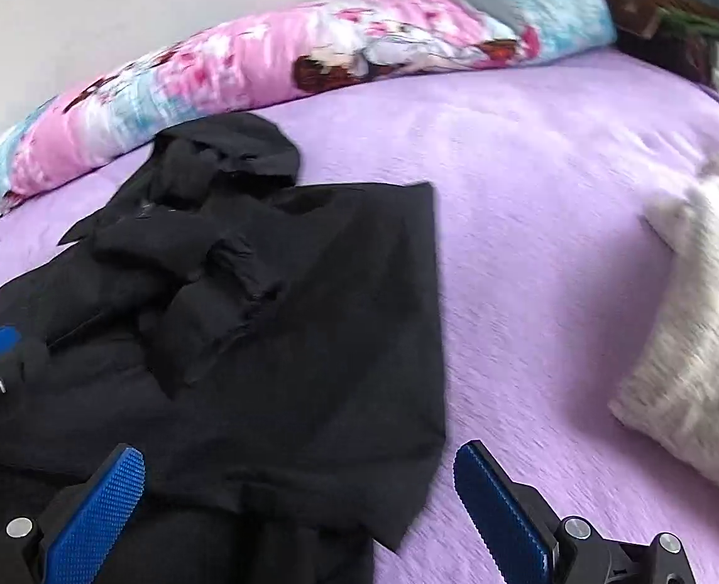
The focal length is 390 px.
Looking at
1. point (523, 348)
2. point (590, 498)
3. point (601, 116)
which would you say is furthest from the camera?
point (601, 116)

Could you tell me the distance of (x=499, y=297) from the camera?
0.225 m

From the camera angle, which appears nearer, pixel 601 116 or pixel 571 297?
pixel 571 297

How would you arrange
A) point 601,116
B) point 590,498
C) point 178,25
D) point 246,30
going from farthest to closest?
point 178,25 > point 246,30 > point 601,116 > point 590,498

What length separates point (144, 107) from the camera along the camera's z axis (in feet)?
2.129

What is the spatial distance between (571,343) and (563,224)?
0.355 ft

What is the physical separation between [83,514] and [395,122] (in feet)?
1.543

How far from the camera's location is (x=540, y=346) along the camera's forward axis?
0.644 feet

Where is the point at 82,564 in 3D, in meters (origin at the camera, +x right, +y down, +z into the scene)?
(-0.057, 0.056, 0.051)

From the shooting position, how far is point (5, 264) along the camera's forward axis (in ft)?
1.625

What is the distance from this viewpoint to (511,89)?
46.5 centimetres

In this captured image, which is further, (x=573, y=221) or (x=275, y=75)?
(x=275, y=75)

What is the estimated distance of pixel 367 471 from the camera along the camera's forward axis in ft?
0.525

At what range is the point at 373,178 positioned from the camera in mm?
356

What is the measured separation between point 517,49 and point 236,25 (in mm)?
511

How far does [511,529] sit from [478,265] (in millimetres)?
193

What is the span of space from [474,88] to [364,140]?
0.687 feet

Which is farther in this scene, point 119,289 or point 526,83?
point 526,83

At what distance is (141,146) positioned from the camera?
0.694 m

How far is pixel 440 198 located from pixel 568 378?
0.181 meters

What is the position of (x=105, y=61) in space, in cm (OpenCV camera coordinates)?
(-76.0, -78.4, 88.9)

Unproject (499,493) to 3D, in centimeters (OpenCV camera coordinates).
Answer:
(3.5, 4.6, 8.0)

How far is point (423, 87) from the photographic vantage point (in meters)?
0.513
